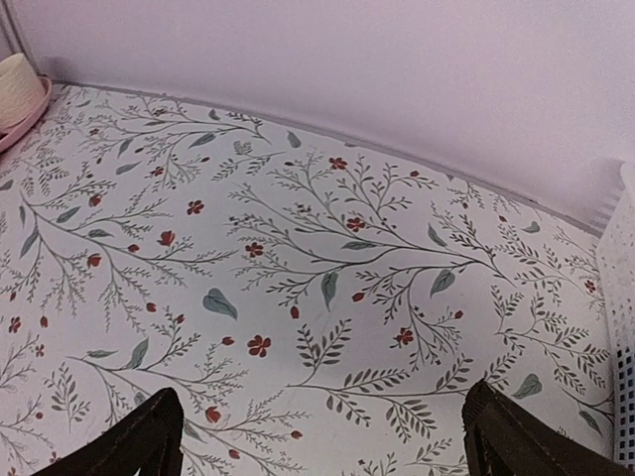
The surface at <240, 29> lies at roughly 30.6 cm from the camera.
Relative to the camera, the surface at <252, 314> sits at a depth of 24.5 cm.
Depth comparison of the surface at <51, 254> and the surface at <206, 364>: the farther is the surface at <51, 254>.
